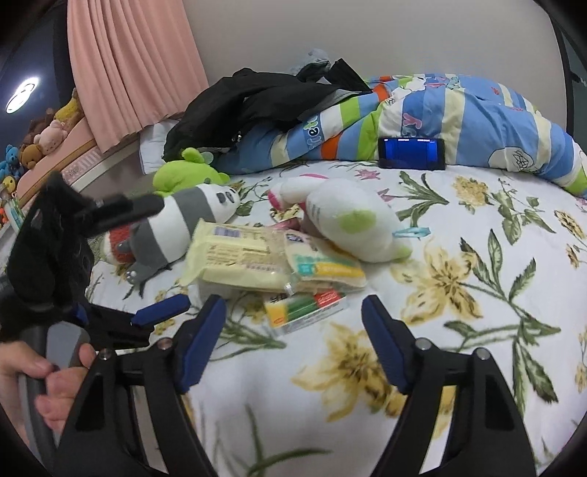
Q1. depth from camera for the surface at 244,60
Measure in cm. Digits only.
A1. 100.0

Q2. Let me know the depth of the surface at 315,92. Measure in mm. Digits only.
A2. 479

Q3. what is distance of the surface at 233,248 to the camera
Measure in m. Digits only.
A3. 0.242

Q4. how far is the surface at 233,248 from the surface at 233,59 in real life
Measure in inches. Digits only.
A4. 54.3

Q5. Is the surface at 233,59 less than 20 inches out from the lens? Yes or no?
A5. no

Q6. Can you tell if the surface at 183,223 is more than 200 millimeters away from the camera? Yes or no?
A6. yes

